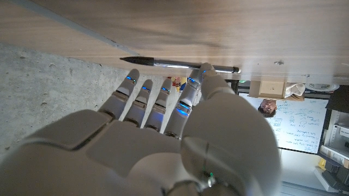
The photo places the point at (x=296, y=7) at a depth of 8.1 centimeters.
Relative to the camera, the point at (x=78, y=11) sits at a depth of 10.4 centimeters.
Of the two, the point at (x=274, y=57) and the point at (x=36, y=89), the farther is the point at (x=36, y=89).
The distance between the lens and the point at (x=85, y=24) is 12.8 centimeters.
